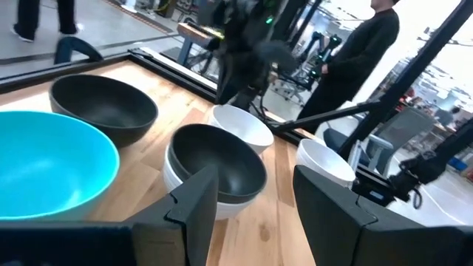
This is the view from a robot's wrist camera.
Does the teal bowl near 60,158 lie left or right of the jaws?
Left

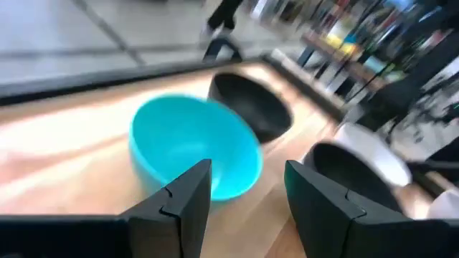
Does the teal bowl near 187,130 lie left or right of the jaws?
Left

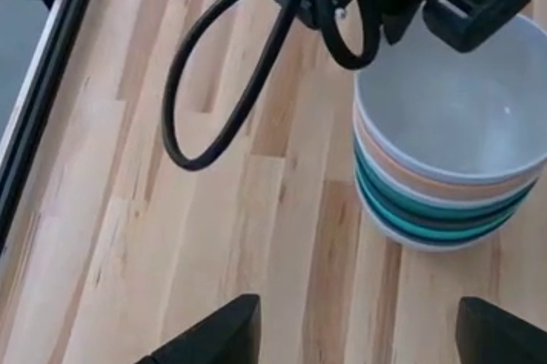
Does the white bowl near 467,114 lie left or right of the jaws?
Right

